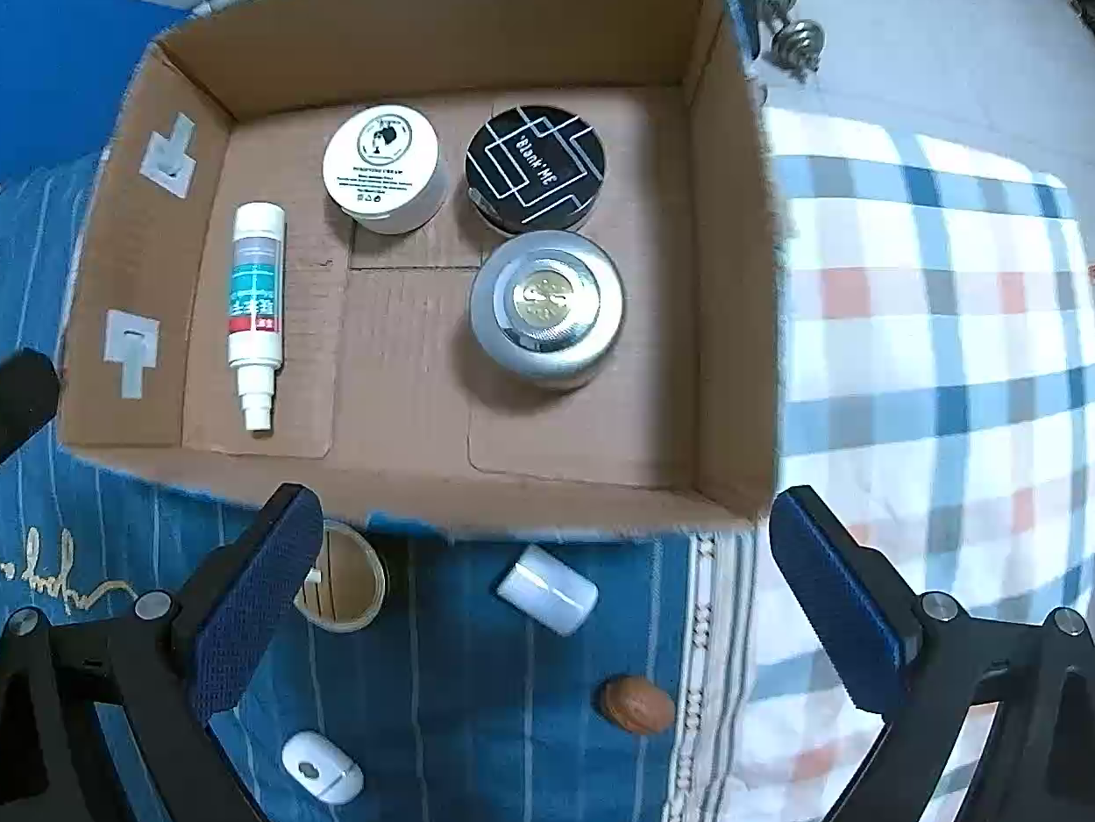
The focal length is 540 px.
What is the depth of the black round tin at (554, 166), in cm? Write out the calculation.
Real size ~ 7.4 cm
Endpoints: (464, 174), (606, 162)
Size in the image = sqrt((606 - 464)**2 + (174 - 162)**2) = 143 px
Distance from the camera = focal length * real size / size in the image = 540 * 7.4 / 143 = 27.9 cm
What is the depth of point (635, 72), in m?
0.296
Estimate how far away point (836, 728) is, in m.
0.232
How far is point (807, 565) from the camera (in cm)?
8.6
